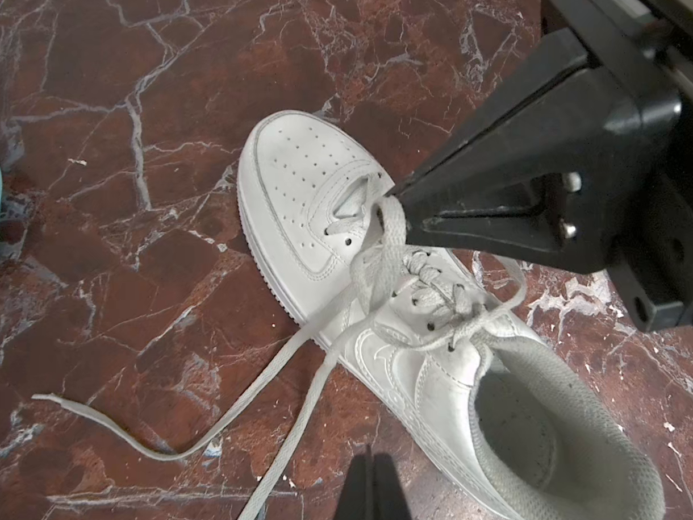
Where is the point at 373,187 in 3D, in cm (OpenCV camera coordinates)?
(1.6, -3.7, 21.0)

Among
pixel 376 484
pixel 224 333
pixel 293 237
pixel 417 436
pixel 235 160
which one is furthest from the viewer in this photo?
pixel 235 160

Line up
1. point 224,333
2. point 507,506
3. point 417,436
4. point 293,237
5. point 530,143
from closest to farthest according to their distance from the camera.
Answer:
point 530,143 < point 507,506 < point 417,436 < point 293,237 < point 224,333

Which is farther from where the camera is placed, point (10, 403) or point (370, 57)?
point (370, 57)

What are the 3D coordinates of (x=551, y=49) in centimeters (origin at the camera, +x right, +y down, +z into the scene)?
(6.3, -6.1, 11.3)

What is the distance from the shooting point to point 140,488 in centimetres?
23.9

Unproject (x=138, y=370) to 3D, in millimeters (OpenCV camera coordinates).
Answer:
(-130, 65, 252)

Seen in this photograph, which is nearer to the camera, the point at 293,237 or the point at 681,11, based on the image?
the point at 681,11

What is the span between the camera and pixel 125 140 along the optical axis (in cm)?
28.3

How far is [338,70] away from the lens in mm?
310

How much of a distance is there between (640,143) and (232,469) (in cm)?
25.8

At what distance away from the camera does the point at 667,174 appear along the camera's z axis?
0.099m

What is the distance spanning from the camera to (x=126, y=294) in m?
0.261

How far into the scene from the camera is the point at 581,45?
10.9cm

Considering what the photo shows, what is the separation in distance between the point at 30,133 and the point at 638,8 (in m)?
0.349

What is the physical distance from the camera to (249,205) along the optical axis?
246mm

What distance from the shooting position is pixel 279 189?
9.11 inches

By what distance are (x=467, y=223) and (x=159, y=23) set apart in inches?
11.64

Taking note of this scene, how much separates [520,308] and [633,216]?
178 millimetres

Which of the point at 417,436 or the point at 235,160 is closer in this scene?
the point at 417,436

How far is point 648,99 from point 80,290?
0.304m

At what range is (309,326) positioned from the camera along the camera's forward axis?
235 millimetres

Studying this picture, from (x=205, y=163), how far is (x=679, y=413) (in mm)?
395
